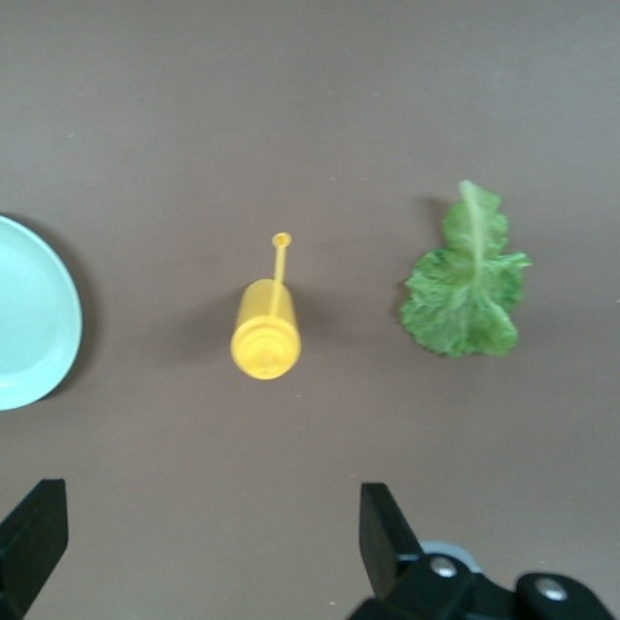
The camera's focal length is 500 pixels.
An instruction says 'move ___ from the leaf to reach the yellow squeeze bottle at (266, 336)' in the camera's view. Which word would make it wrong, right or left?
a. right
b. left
a
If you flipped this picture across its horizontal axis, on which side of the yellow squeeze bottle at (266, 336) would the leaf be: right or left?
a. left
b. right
b
